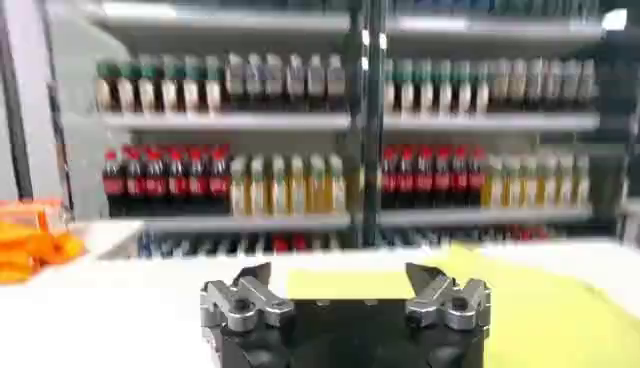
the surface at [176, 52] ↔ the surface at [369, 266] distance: 1.3 m
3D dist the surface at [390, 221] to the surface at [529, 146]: 0.9 m
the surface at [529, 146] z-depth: 1.6 m
